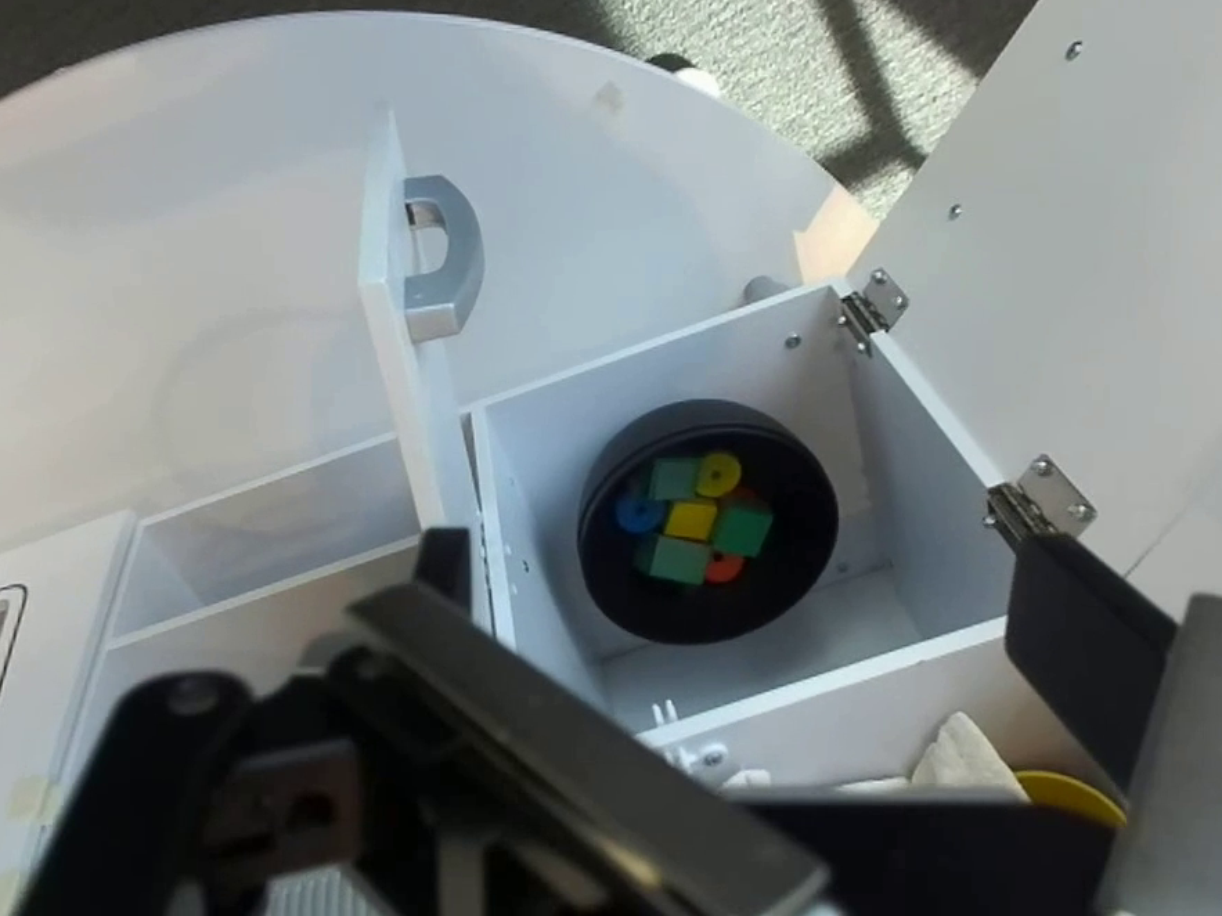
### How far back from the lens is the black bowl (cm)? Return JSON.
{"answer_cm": 70.1}

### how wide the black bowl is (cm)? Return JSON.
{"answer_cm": 17.0}

